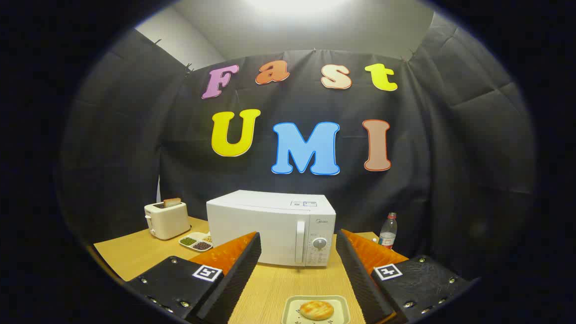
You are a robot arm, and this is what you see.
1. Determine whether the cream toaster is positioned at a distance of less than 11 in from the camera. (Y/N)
N
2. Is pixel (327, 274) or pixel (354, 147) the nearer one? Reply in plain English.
Pixel (327, 274), by the look of it.
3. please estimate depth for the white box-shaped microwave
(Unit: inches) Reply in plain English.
16.3 in or so.
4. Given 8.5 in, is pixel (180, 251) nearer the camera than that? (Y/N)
N
